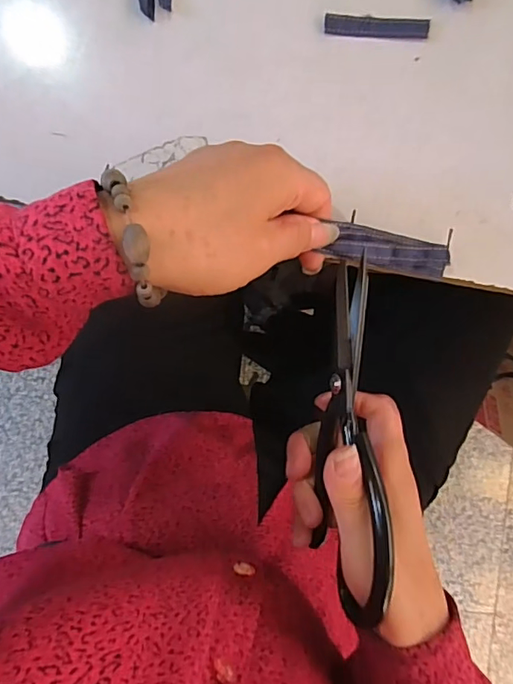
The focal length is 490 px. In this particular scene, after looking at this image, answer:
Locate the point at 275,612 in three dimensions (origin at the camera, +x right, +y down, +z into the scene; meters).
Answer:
(0.011, 0.157, 0.304)

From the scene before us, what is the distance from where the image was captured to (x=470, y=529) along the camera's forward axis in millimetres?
1154

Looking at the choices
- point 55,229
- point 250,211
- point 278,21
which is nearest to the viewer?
point 55,229

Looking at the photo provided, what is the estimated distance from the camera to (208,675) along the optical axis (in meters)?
0.24

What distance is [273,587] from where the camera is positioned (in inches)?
12.57

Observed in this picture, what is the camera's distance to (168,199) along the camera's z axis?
19.4cm

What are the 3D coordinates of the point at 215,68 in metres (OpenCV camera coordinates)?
(-0.023, -0.156, 0.268)

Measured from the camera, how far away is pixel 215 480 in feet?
1.44

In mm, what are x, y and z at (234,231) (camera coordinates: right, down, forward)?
(-9, -46, 202)

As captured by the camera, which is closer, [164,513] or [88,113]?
[88,113]

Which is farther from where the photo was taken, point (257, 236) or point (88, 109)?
point (88, 109)

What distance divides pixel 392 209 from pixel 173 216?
0.14 m

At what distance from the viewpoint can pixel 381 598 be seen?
0.24 meters

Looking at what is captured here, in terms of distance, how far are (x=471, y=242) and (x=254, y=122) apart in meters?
0.14

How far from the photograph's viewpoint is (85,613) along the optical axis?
215mm

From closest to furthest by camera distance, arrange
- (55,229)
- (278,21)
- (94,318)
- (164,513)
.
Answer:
(55,229) → (278,21) → (164,513) → (94,318)

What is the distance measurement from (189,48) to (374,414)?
9.35 inches

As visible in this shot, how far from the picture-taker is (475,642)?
46.84 inches

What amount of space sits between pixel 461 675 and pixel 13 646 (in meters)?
0.21

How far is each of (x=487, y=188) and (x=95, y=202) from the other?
0.22 m

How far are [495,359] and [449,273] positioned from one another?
0.31m

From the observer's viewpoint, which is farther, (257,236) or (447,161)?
(447,161)

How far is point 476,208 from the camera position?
0.28 m
